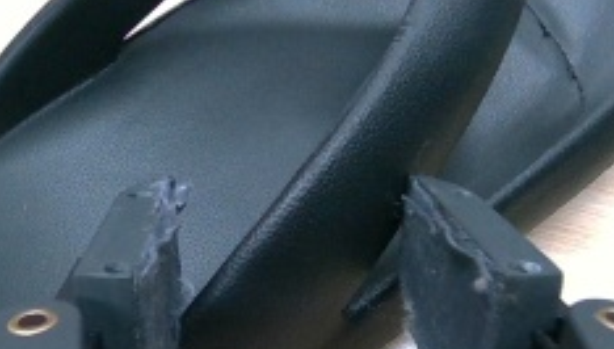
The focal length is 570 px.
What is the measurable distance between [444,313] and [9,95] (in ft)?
0.376

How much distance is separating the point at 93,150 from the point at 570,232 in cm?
12.0

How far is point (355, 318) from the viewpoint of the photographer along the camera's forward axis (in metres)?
0.098

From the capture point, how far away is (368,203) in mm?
92

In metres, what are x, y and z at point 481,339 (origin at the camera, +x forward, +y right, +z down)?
(0.075, 0.022, 0.021)

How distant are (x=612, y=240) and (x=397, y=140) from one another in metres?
0.082

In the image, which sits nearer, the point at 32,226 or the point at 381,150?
the point at 381,150

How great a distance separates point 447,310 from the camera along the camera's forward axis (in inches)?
3.24

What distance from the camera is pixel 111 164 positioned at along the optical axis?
13.8 cm

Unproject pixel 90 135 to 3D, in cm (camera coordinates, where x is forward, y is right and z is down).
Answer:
(14.2, -5.6, -1.0)

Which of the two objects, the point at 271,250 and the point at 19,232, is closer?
the point at 271,250

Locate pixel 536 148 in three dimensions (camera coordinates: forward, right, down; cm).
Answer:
(11.7, 4.4, -0.5)

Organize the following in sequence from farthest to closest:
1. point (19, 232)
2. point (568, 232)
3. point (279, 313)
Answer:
point (568, 232) > point (19, 232) > point (279, 313)

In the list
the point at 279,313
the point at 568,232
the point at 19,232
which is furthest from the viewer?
the point at 568,232

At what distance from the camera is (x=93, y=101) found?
0.149 m

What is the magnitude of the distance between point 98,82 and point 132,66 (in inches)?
0.42

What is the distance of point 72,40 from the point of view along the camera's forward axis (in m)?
0.145

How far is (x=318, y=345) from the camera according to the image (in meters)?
0.096

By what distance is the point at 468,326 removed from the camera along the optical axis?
0.078 m

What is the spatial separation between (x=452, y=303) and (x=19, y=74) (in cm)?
11.5

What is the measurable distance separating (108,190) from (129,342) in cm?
7.1

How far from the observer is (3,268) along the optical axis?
11.9cm
